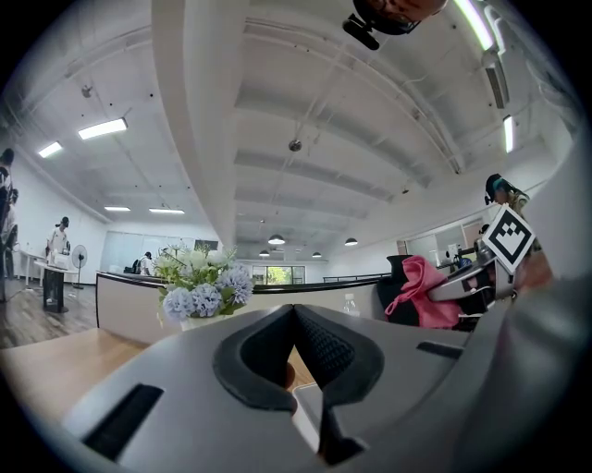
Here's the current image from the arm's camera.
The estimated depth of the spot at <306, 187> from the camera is 382.3 cm.
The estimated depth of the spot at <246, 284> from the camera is 20.3 cm.
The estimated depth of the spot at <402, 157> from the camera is 260.2 cm.
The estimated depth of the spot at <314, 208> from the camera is 465.9 cm.
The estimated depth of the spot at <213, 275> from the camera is 18.8 cm.
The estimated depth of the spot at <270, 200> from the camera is 420.2 cm.
